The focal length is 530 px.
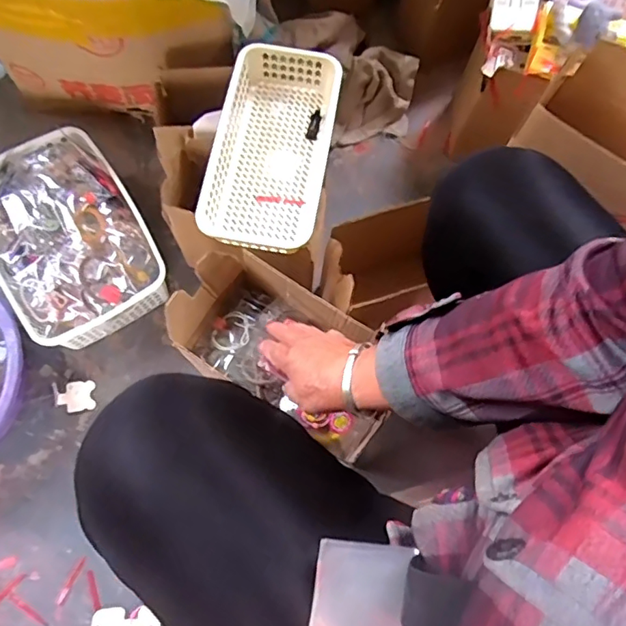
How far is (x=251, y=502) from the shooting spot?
316 mm

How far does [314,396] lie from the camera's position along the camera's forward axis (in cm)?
44.9

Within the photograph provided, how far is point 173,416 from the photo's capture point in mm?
325

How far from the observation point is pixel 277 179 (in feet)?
2.125

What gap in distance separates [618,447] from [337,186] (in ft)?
2.373

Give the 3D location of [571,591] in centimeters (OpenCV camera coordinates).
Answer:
(9.1, 9.8, 18.5)

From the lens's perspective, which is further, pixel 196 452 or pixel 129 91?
pixel 129 91

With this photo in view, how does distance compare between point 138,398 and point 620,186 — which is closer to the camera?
point 138,398

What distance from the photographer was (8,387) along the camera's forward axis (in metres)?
0.651

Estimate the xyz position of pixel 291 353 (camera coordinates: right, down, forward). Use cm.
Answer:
(-2.0, 3.7, 48.1)

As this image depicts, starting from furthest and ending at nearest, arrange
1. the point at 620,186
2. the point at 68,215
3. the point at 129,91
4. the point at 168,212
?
the point at 129,91
the point at 68,215
the point at 168,212
the point at 620,186

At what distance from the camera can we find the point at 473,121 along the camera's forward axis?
0.769 metres

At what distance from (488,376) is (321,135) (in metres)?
0.439

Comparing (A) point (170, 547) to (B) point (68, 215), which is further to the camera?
(B) point (68, 215)

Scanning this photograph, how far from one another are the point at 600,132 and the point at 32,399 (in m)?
0.786

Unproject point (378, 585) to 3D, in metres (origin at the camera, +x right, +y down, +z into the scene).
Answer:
(0.038, 0.157, 0.303)

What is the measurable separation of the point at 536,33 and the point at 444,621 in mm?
691

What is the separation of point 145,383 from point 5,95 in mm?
810

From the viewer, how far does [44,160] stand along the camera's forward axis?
769mm

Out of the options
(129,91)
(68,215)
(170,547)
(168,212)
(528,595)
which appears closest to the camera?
(528,595)

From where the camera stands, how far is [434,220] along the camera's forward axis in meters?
0.465

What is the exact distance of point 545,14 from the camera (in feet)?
2.169

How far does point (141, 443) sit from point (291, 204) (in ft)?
1.294
